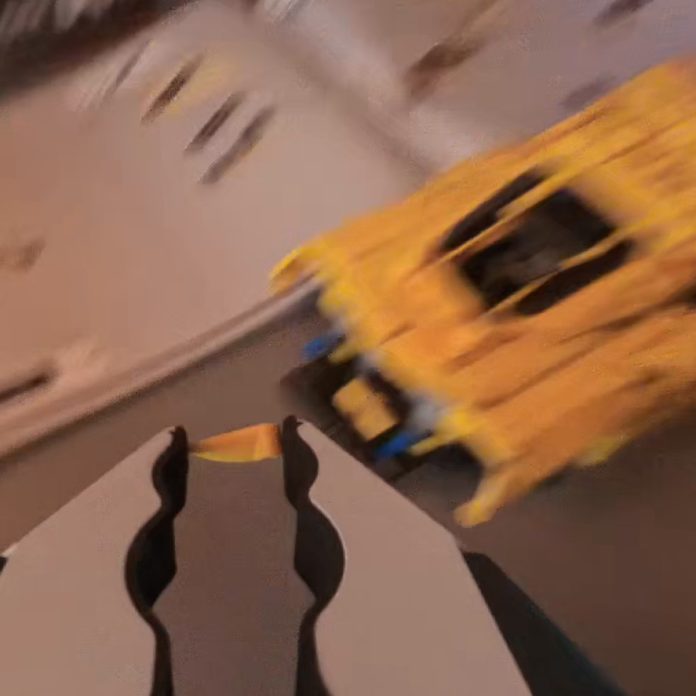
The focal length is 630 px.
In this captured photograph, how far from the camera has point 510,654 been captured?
76mm

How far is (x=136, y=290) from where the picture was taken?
270 millimetres

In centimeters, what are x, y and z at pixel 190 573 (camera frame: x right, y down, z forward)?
(-5.4, 7.8, 19.9)

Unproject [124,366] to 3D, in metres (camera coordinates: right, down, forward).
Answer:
(-0.090, 0.009, 0.245)

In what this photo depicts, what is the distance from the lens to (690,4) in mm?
455

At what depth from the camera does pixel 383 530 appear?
98mm

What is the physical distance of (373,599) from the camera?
0.08m

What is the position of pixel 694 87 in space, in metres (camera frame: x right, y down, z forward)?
(0.134, -0.097, 0.314)

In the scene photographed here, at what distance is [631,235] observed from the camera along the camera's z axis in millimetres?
225

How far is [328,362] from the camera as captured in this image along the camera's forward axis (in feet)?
0.80

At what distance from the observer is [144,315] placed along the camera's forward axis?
0.861 feet

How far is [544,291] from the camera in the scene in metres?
0.21
